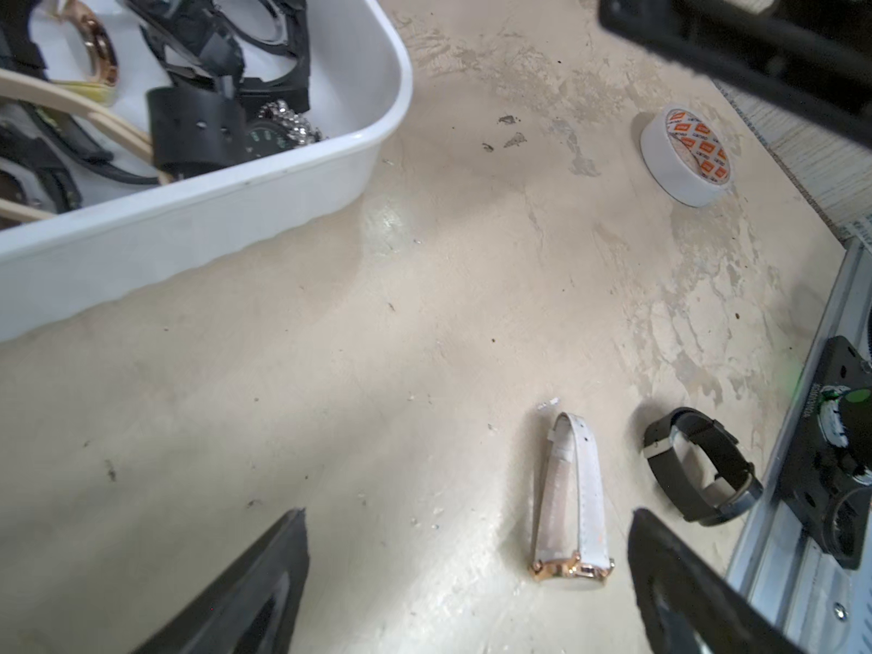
In this photo, which way should my eyes move to go from the white-strapped watch at (558, 564) to the black watch at (711, 505), right or left?
=> right
Would an arrow drawn from the gripper pointing toward the black watch at (711, 505) aim to the right or left?
=> right
